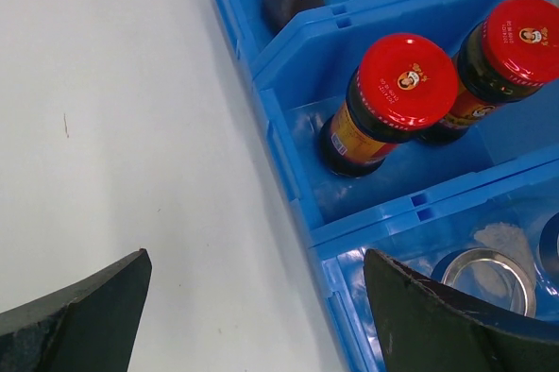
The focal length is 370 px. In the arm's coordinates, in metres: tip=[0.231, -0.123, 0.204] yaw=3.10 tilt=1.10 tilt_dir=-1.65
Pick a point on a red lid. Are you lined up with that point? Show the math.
Red lid: at (406, 80)
Where the gripper would land if lowered straight down: (240, 281)
Offset right in the image ≈ 0.102 m
Offset up in the image ≈ 0.121 m
Image right, in the arm's axes = (cos(yaw), sin(yaw)) = (cos(3.10), sin(3.10)) = (-0.999, 0.042)
Image up, in the arm's axes = (-sin(yaw), cos(yaw)) = (-0.042, -0.999)
Move = offset right × image right + offset up × image up = 0.102 × (-0.999, 0.042) + 0.121 × (-0.042, -0.999) = (-0.107, -0.117) m
Target = tip + move = (0.231, -0.123) + (-0.107, -0.117) = (0.124, -0.240) m
Length of the move = √((-0.107)² + (-0.117)²) = 0.159 m
Lined up (within 0.02 m)? 0.159 ≥ 0.02, so no
